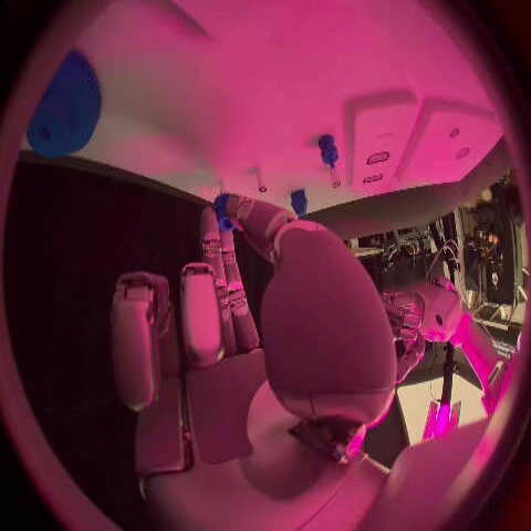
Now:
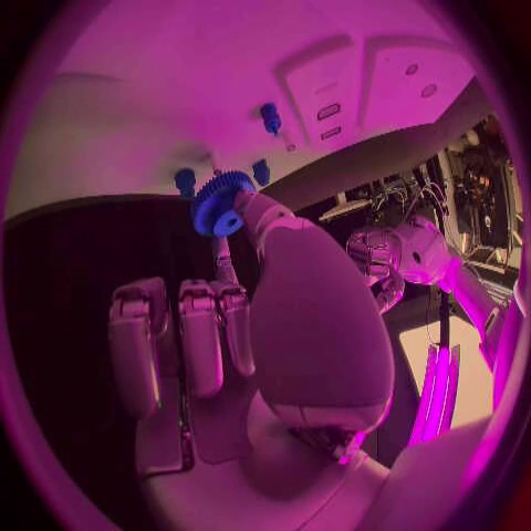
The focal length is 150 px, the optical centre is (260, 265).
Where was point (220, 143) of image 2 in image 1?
[272, 161]
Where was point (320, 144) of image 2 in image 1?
[360, 186]
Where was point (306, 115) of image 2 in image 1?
[359, 157]
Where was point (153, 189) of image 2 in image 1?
[190, 189]
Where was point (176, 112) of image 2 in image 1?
[242, 112]
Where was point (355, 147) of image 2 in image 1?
[387, 195]
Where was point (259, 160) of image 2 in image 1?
[299, 189]
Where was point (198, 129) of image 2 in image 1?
[257, 140]
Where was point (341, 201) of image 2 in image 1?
[353, 246]
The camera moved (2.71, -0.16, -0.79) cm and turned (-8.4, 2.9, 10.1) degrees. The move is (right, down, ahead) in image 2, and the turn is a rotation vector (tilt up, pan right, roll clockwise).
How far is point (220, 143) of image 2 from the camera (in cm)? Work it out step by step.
Match in image 1: (272, 161)
Lens distortion: too large to triangulate
Estimated depth: about 11.9 cm
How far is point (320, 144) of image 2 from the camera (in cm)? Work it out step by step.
Match in image 1: (360, 186)
Lens distortion: too large to triangulate
Estimated depth: about 15.3 cm
